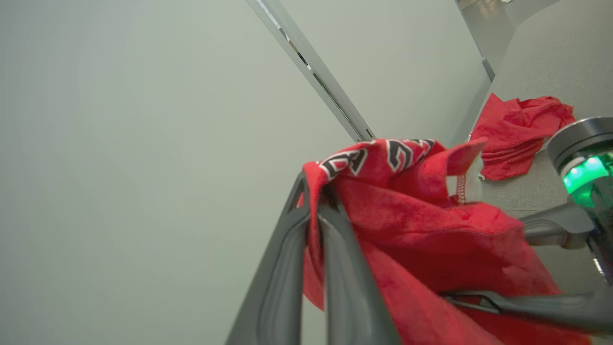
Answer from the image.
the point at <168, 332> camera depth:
437 mm
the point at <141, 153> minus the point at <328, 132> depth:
-263 mm
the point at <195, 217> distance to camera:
457 mm
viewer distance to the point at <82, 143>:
365 mm
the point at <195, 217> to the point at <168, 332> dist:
227 mm
